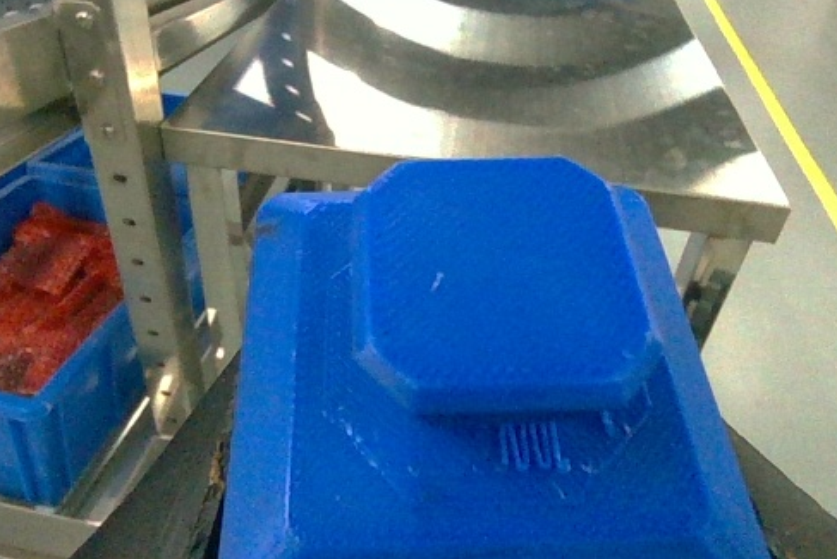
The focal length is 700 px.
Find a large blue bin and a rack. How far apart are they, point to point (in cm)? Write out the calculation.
Large blue bin: pixel (480, 420), depth ≈ 6.2 cm
Rack: pixel (83, 59), depth ≈ 53.7 cm
Difference across the image ≈ 27.6 cm
Depth difference = 53.7 − 6.2 = 47.5 cm
Total distance = √(difference across the image² + depth difference²) = √(27.6² + 47.5²) = 54.9 cm
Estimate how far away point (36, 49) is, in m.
0.506
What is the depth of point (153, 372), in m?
0.770
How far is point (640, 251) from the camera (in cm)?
6.9
